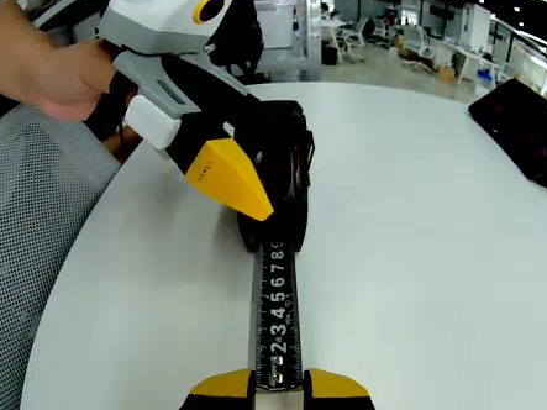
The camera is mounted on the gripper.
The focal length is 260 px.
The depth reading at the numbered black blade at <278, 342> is 120 mm.
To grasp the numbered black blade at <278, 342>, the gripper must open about 21 mm.
